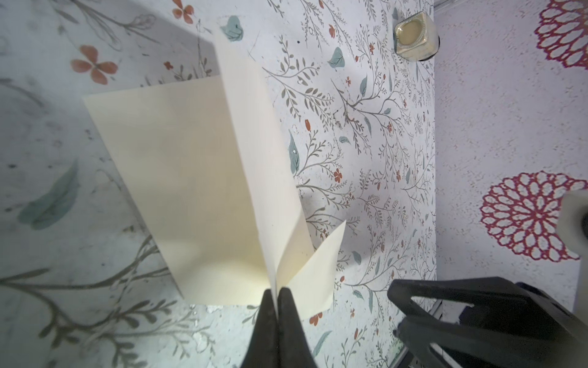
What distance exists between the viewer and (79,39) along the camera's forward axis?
0.278ft

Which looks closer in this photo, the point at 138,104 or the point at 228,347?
the point at 138,104

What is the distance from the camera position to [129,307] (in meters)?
0.094

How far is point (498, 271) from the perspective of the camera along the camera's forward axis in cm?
46.4

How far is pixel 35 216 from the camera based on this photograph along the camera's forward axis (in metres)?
0.076

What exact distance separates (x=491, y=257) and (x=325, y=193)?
54.8 cm

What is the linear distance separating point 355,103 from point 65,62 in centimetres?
24.3

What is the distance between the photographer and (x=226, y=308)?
0.415ft

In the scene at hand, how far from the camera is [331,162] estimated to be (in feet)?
0.673

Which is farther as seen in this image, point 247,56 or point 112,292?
point 247,56

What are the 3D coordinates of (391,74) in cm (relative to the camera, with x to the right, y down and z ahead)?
(18.0, -15.8, 32.3)

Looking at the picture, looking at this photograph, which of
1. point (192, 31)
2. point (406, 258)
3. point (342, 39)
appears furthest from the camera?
point (406, 258)

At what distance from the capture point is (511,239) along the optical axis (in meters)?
0.453

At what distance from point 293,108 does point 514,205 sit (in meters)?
0.593

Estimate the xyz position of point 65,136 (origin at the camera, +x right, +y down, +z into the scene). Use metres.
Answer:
(-0.084, -0.017, 0.081)

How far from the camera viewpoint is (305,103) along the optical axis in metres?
0.181

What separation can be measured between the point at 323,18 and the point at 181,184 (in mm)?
204
